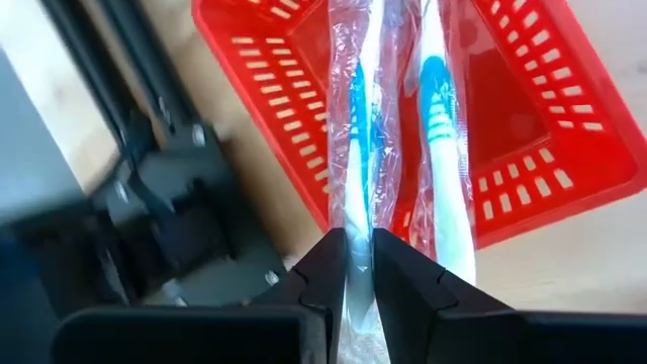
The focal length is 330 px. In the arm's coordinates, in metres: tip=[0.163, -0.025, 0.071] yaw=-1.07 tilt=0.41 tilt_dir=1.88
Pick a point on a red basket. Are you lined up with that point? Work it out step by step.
Red basket: at (526, 122)
Where the gripper would land: (404, 180)
Offset right in the image ≈ 0.055 m
Offset up in the image ≈ 0.035 m
Image right, in the arm's axes = (cos(yaw), sin(yaw)) = (cos(-1.07), sin(-1.07)) = (0.480, -0.877)
Image up, in the arm's axes = (-sin(yaw), cos(yaw)) = (0.877, 0.480)
Move = offset right × image right + offset up × image up = 0.055 × (0.480, -0.877) + 0.035 × (0.877, 0.480) = (0.057, -0.031) m
Target = tip + move = (0.163, -0.025) + (0.057, -0.031) = (0.220, -0.056) m
Length of the move = √(0.057² + (-0.031)²) = 0.065 m
Lined up (within 0.02 m)? 0.065 ≥ 0.02, so no
